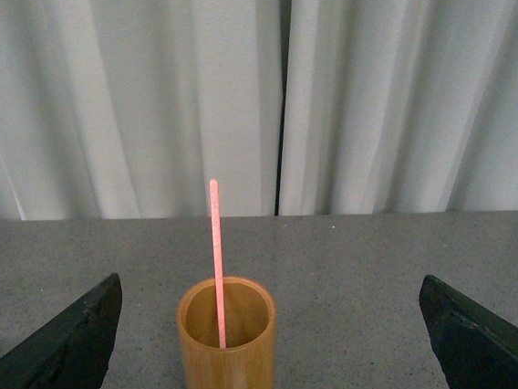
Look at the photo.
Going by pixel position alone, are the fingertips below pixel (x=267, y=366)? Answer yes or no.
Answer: No
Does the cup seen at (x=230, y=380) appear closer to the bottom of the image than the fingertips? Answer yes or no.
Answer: Yes
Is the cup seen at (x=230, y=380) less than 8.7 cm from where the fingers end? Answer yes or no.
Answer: No
